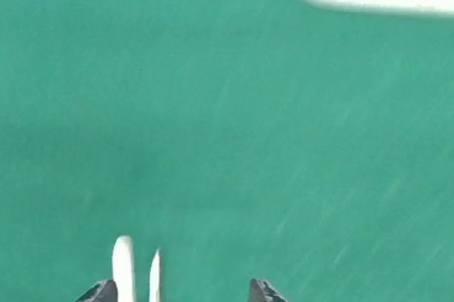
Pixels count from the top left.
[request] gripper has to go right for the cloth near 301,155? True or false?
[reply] True
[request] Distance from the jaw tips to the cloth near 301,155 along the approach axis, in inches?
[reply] 4.1 in
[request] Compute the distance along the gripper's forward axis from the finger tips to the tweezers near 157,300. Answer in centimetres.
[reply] 5.7 cm
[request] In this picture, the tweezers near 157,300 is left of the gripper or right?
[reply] Left
